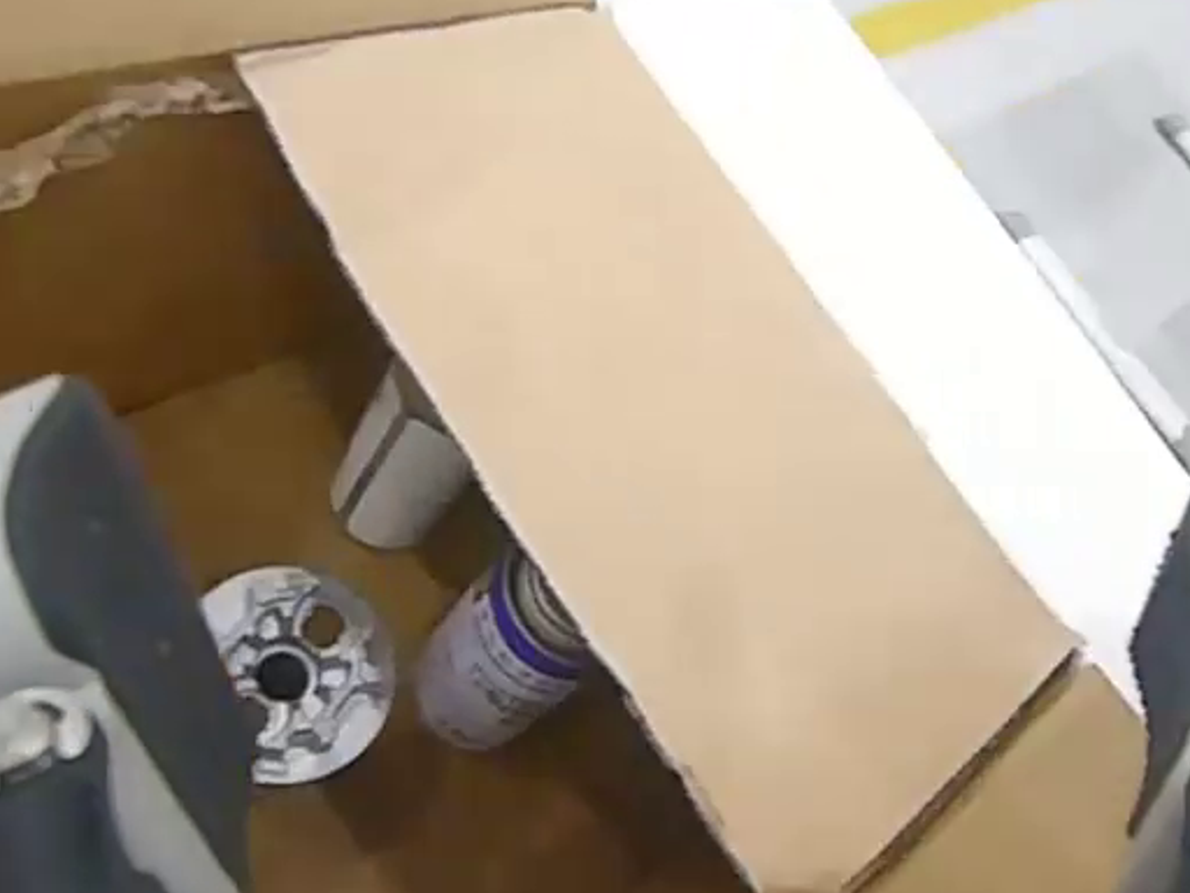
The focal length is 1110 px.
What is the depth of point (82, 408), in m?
0.107
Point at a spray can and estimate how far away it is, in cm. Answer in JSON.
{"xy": [507, 654], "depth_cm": 30.2}
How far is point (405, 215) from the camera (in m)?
0.267
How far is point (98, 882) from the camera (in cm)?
7.2
